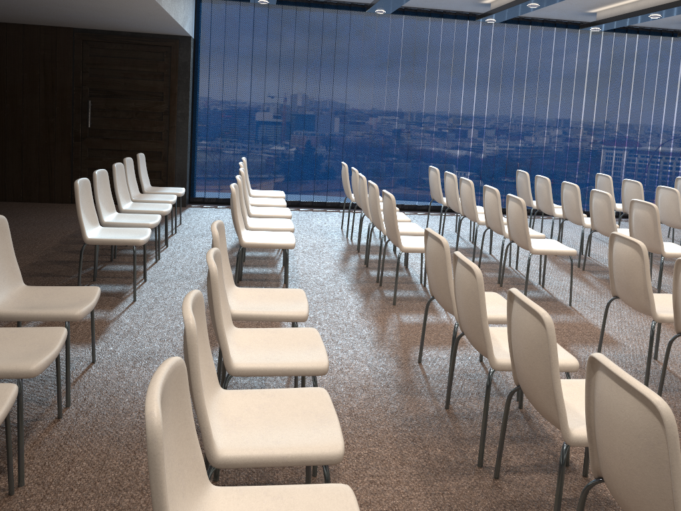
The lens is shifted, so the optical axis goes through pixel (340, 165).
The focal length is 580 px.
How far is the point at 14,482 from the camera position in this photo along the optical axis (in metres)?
2.33

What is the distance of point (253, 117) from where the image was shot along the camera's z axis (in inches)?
344

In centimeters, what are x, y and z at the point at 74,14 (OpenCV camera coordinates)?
(-305, -173, 668)

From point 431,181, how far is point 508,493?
5137 millimetres

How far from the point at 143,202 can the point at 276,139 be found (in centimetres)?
293

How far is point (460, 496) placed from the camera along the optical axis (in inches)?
94.7

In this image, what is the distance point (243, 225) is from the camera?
4.97 meters

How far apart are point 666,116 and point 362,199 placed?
6403 mm

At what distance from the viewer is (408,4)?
8.68 meters

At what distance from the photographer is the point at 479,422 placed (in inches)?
118

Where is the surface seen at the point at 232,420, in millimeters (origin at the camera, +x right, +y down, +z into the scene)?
(-379, 895, 2043)

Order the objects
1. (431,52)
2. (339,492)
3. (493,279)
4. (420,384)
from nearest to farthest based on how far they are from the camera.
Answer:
(339,492) < (420,384) < (493,279) < (431,52)

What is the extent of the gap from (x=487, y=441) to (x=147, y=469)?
157cm

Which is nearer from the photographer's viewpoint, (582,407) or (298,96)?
(582,407)

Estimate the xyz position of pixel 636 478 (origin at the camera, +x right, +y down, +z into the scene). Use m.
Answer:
(0.78, 0.82, 1.53)

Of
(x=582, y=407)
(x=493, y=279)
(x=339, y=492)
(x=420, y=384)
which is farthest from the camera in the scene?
(x=493, y=279)

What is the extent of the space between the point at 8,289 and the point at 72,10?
4.17 meters

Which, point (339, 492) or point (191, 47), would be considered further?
point (191, 47)

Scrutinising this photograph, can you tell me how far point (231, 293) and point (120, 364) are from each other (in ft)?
2.61

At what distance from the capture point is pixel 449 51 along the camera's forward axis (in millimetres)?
9049

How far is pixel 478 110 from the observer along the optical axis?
919 centimetres

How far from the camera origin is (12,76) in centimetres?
799
